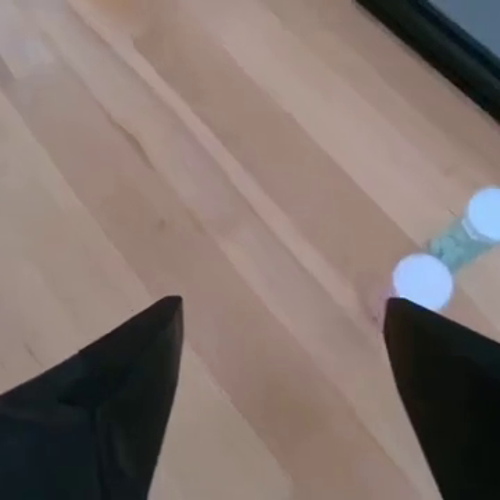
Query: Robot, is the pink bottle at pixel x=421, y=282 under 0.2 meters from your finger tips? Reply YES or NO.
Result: YES
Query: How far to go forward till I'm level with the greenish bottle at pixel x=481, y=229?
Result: The forward distance from the fingertips along the gripper's pointing direction to the greenish bottle at pixel x=481, y=229 is 10.3 centimeters.
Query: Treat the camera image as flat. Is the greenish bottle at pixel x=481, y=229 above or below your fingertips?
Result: The greenish bottle at pixel x=481, y=229 appears above the fingertips in the camera image.
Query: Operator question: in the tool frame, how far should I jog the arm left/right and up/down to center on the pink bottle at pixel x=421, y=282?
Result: The in-plane displacement from the gripper axis to the pink bottle at pixel x=421, y=282 amounts to 6.9 centimeters to the right and 2.9 centimeters down.
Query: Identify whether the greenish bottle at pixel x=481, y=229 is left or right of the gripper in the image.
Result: Relative to the gripper, the greenish bottle at pixel x=481, y=229 is on the right.
